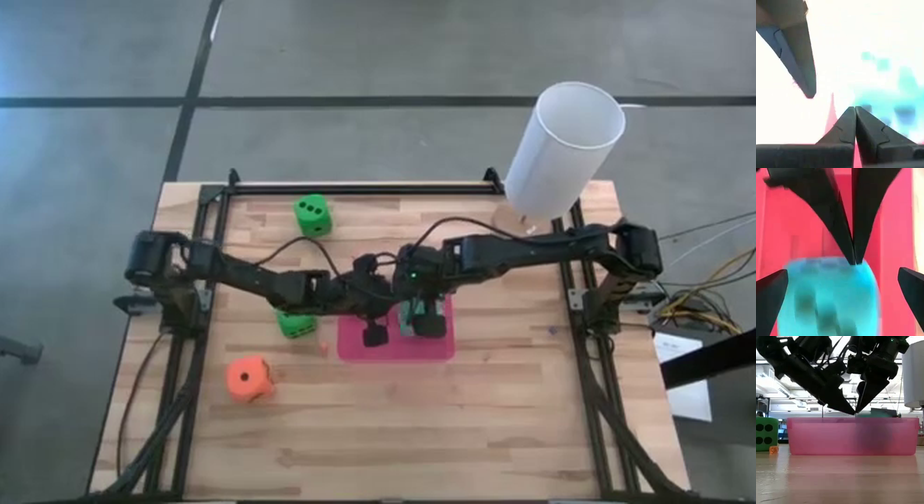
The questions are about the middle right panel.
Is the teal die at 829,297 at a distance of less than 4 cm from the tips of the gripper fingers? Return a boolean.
True
